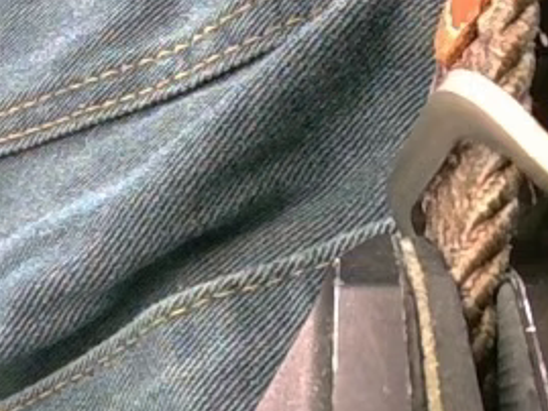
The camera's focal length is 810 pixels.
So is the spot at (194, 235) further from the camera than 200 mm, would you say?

No.

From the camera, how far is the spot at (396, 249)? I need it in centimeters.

7.9 cm.

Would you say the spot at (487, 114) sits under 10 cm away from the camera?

Yes.

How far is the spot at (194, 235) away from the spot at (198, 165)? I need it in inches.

0.4 in.

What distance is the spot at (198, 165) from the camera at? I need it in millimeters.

123 mm.

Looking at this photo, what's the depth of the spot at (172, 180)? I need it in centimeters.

12.5 cm.

